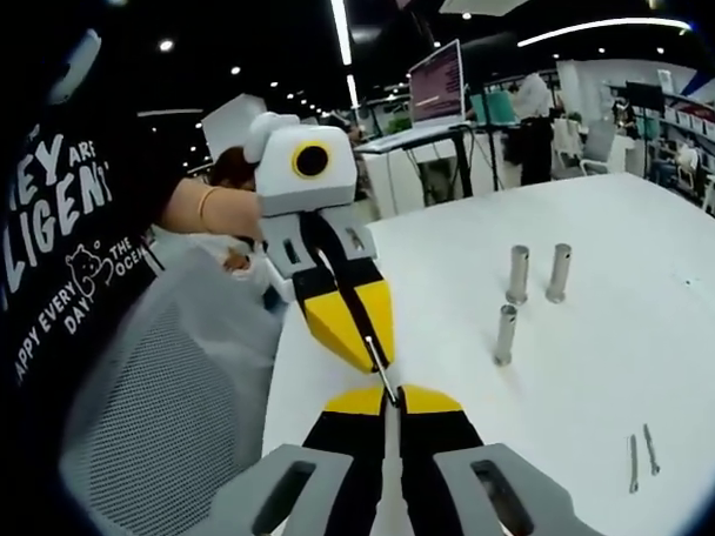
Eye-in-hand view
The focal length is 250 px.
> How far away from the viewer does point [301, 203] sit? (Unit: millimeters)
176mm.
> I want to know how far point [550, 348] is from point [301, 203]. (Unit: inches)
9.9in.
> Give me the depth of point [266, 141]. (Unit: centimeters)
15.8cm.
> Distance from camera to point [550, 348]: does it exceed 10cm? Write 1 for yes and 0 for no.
1
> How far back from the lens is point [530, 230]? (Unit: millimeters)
344mm.
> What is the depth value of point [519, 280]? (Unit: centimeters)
21.9cm.
